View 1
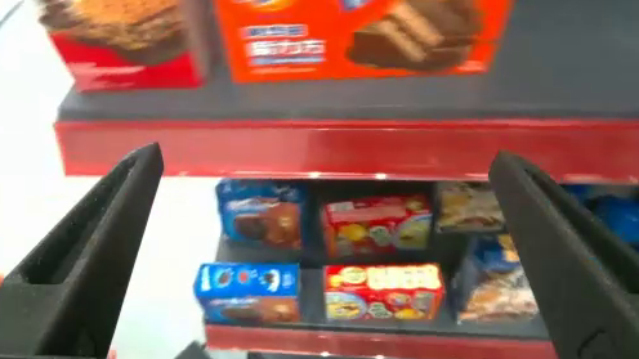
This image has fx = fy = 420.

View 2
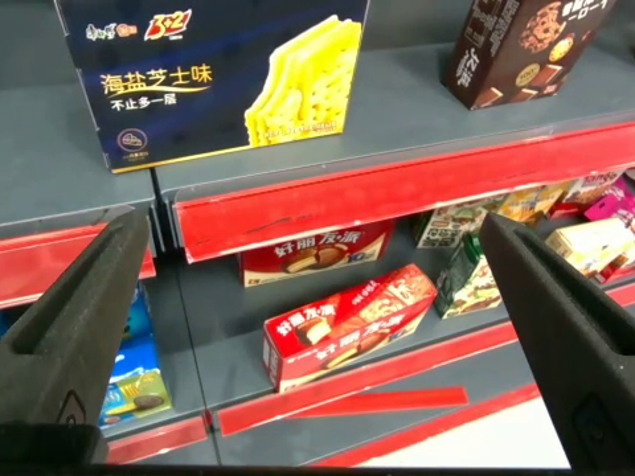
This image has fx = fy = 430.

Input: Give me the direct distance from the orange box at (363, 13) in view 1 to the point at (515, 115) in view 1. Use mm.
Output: ~110 millimeters.
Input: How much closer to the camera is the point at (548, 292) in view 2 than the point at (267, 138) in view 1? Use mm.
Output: 177 millimeters.
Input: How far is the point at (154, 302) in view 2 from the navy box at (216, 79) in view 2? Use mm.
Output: ~502 millimeters.
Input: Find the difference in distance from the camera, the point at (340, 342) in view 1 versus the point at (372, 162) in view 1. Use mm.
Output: ~308 millimeters.
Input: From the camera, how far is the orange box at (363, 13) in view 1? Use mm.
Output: ~249 millimeters.
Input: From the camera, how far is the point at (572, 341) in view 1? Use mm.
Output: ~91 millimeters.
